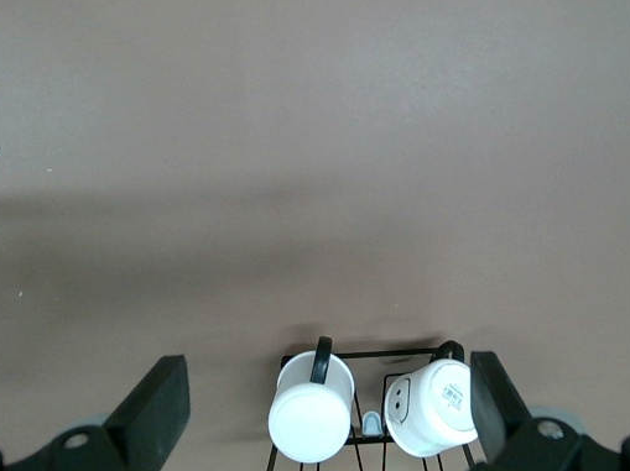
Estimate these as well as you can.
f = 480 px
### Please tell me the depth of the cup at (311,408) as seen from the camera. (in centimeters) Roughly is fine. Say it as you would aloud.
forty-nine centimetres

### Sideways move to line up with the cup at (311,408), please. (in centimeters) Roughly is fine. Say it as you would aloud.
left four centimetres

### Looking through the gripper camera, what's the vertical distance between the gripper's aim line and the cup at (311,408), in centimeters? Roughly is fine. Say it as you would aloud.
down twenty-one centimetres

